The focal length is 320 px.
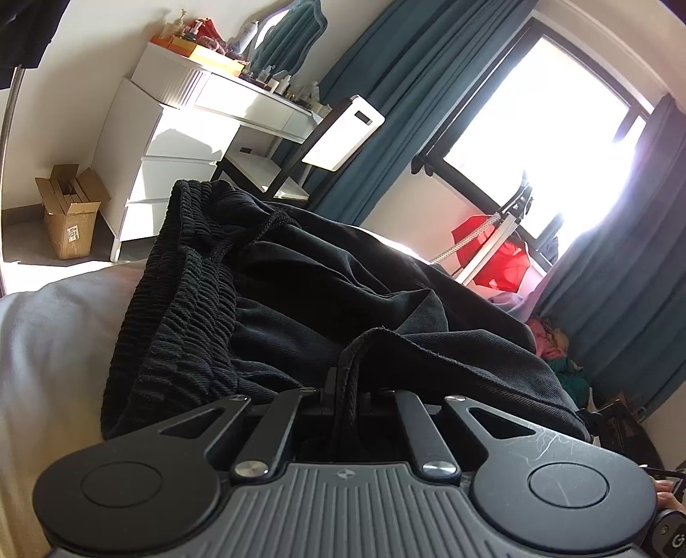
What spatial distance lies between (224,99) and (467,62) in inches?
54.06

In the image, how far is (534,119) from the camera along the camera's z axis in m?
1.467

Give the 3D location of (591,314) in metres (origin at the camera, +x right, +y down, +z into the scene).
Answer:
(1.391, 0.086, 1.425)

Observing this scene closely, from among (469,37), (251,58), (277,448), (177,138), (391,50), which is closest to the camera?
(277,448)

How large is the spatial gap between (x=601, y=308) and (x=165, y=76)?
227.5cm

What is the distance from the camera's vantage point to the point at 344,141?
1.233 meters

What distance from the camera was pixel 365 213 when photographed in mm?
1767

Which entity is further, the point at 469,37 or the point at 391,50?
the point at 391,50

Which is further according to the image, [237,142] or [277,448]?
[237,142]

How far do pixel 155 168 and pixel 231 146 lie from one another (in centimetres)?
67.4

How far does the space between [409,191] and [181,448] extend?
1.813 metres

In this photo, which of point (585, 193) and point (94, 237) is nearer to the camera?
point (94, 237)

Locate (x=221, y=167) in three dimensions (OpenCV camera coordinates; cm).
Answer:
(-57.7, -61.0, 131.0)

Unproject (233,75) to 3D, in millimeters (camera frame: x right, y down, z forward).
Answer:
(-382, -757, 840)

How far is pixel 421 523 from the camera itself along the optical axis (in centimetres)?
4.3

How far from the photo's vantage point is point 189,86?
2.311 feet

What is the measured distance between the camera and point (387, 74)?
1.544m

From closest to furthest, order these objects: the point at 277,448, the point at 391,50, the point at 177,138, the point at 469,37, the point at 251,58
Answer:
the point at 277,448 → the point at 177,138 → the point at 251,58 → the point at 469,37 → the point at 391,50

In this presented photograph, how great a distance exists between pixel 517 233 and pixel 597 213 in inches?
21.02

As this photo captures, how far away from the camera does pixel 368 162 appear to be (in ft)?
5.487

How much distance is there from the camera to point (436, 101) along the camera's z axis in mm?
1475

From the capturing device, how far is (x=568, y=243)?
1.521 meters

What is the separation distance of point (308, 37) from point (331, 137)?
70.6cm
